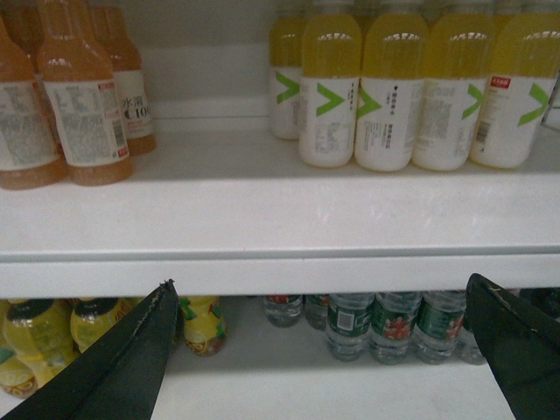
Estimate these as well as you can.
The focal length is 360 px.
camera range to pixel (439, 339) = 19.6 in.
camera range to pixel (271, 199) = 13.7 in.
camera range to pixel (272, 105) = 19.6 in.
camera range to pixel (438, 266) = 10.8 in.
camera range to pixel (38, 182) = 14.5 in.
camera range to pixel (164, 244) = 10.8 in.
